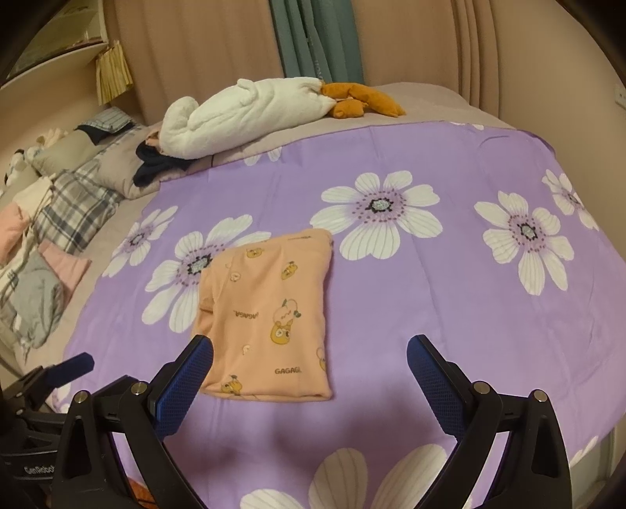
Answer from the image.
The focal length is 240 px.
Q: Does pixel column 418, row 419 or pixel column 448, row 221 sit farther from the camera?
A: pixel column 448, row 221
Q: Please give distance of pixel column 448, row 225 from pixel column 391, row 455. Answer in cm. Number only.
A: 33.9
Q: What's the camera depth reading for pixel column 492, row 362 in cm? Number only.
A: 19.7
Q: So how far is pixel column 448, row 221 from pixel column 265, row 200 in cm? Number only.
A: 36.1
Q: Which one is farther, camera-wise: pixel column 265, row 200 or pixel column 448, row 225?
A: pixel column 265, row 200
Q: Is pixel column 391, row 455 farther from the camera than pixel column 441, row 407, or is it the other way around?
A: pixel column 391, row 455
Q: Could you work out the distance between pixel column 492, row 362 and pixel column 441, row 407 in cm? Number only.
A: 20.1
